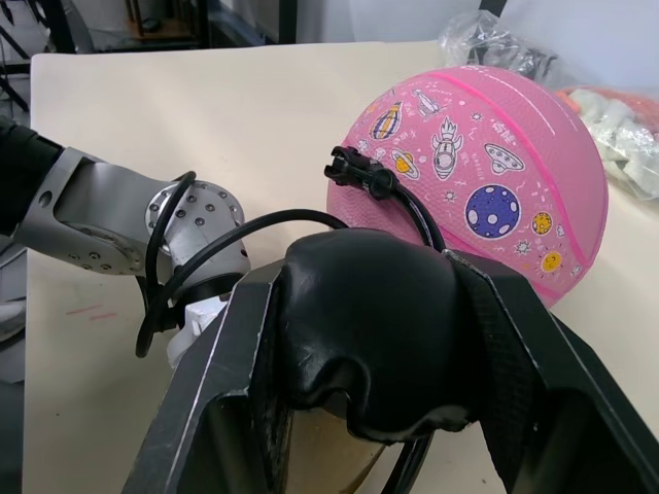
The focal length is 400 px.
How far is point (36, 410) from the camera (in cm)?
22.8
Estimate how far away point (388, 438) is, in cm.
6.4
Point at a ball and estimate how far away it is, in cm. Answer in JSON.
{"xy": [499, 160], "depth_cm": 20.1}
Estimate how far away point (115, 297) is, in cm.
29.3
